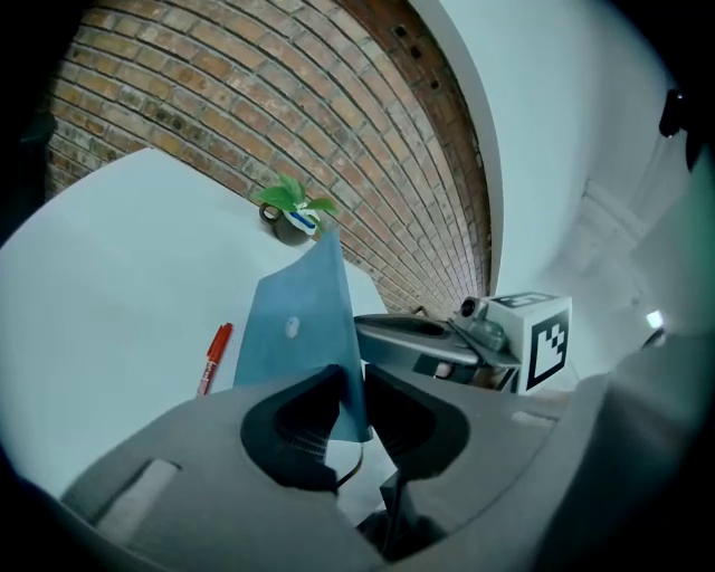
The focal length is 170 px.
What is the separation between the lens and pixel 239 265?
235mm

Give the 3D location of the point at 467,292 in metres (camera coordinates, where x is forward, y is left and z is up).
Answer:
(1.542, -1.174, -0.101)

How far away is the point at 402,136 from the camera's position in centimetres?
42.8

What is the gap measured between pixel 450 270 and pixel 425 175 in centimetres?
77.7

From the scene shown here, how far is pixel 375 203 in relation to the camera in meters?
0.59

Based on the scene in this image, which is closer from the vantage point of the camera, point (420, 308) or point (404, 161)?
point (404, 161)

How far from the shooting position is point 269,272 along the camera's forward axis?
0.28 m

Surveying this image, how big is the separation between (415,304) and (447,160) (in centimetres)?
105.2

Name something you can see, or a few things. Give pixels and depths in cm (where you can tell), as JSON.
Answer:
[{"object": "blue folder", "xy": [294, 324]}, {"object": "red marker", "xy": [212, 356], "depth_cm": 13.0}]

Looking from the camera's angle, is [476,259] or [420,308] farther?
[420,308]

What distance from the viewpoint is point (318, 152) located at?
1.351ft

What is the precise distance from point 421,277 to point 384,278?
29.4 cm

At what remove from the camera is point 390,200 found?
595mm

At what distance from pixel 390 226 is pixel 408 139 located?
13.33 inches

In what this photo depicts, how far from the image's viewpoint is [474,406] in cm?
4.8

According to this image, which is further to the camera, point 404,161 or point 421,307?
point 421,307

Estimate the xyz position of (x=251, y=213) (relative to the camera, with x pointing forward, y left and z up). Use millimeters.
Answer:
(339, 232, 157)

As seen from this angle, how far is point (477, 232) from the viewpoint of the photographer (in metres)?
0.89
